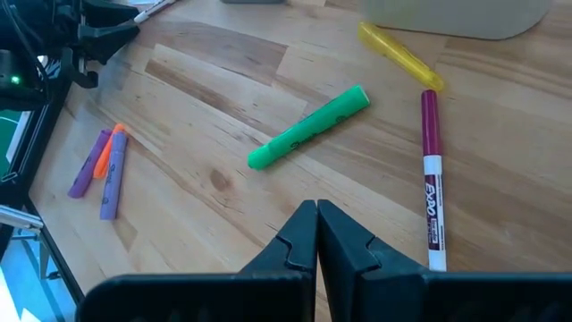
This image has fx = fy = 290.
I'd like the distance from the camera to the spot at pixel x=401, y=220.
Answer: approximately 20.8 cm
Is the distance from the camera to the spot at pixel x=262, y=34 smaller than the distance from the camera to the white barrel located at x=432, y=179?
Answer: no
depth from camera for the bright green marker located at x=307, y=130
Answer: approximately 24.4 cm
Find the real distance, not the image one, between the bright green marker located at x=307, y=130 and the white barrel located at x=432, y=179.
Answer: approximately 10.2 cm
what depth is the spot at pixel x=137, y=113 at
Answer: approximately 40.6 cm
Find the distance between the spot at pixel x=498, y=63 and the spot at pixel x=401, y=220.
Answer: approximately 12.4 cm
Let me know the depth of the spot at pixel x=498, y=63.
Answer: approximately 19.2 cm
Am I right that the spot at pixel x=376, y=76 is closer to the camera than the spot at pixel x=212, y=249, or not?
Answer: yes
